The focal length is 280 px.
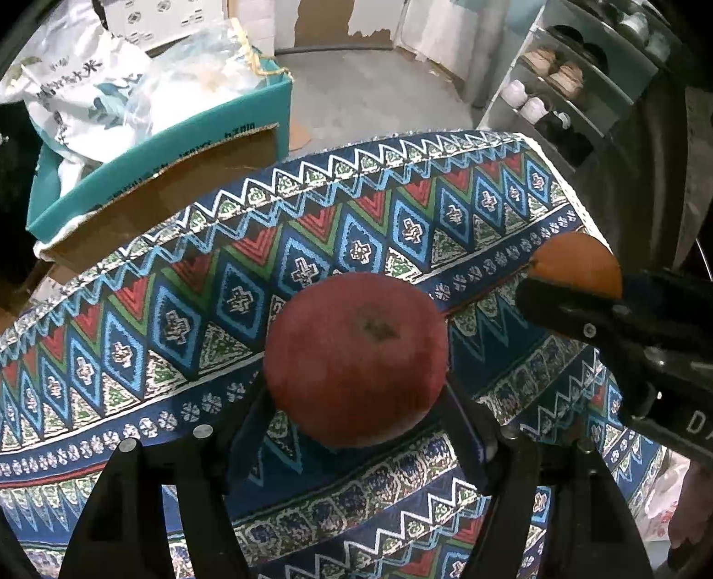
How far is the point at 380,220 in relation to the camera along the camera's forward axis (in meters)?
0.162

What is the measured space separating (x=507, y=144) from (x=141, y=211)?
383mm

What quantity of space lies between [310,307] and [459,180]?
6.03 inches

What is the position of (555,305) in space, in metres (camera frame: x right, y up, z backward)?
(0.071, -0.005, -0.083)

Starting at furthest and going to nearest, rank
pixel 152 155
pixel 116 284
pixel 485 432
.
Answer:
pixel 152 155 → pixel 116 284 → pixel 485 432

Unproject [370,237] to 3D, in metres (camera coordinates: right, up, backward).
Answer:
(0.008, 0.030, -0.159)

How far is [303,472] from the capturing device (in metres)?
0.115

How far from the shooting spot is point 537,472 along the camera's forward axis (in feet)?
0.160

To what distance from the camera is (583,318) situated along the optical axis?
0.069 m

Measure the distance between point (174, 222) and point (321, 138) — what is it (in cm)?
71.4

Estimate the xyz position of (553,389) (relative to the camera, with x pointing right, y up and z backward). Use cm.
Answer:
(13.4, -6.6, -14.7)

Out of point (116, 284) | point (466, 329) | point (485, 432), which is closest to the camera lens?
point (485, 432)

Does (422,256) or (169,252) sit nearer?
(169,252)

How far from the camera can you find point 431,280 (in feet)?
0.532

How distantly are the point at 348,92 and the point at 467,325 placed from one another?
102.5 cm

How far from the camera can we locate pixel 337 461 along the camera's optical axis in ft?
0.395

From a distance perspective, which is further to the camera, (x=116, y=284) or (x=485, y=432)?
(x=116, y=284)

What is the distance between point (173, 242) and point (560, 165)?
38.57 inches

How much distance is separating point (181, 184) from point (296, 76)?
954 millimetres

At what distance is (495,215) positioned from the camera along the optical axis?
0.185m

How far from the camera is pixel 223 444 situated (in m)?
0.064

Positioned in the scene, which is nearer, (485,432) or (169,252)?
(485,432)

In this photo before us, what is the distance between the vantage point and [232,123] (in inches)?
9.56
